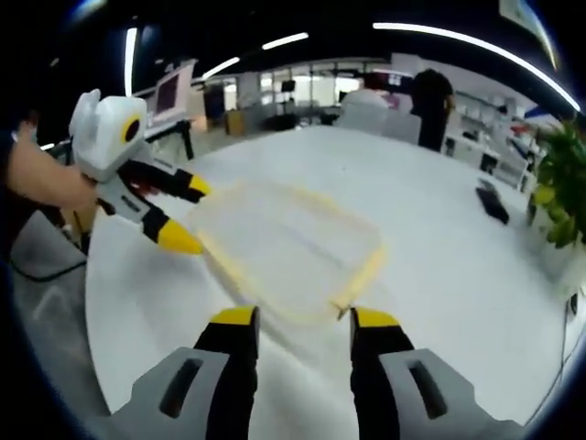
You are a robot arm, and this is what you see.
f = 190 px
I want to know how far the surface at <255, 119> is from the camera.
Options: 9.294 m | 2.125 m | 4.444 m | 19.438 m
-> 4.444 m
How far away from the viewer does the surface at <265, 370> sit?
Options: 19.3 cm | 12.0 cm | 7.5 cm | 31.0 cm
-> 12.0 cm
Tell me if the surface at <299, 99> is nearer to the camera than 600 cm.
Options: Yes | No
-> Yes
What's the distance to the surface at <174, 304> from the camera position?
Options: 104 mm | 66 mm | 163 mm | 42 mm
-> 163 mm
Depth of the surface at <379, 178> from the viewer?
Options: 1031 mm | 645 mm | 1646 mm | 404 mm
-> 404 mm
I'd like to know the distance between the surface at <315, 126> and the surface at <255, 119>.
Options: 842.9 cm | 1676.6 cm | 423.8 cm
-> 423.8 cm
